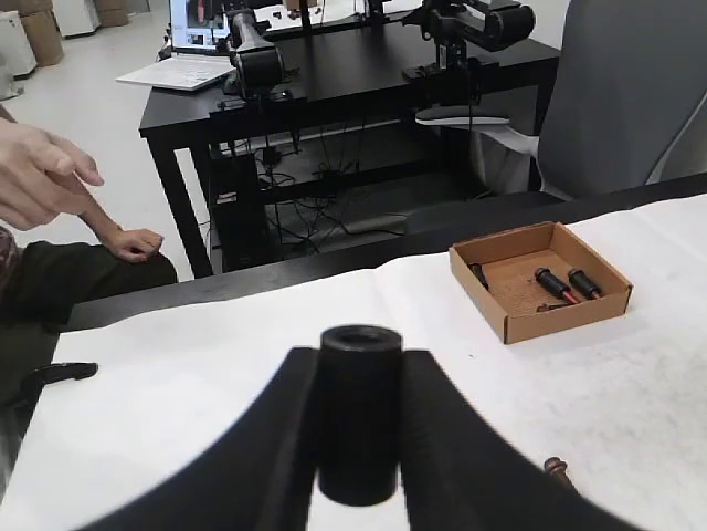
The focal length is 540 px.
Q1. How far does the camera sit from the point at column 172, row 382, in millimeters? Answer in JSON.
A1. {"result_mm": 611}

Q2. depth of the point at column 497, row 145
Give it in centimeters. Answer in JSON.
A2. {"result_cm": 202.4}

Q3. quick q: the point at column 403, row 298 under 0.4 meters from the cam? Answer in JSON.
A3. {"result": false}

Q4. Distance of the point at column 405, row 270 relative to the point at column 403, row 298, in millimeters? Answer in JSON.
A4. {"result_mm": 59}

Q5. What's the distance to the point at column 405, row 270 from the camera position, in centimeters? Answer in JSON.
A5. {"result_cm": 74.1}

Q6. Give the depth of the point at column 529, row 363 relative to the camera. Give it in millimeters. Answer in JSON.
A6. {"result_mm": 581}

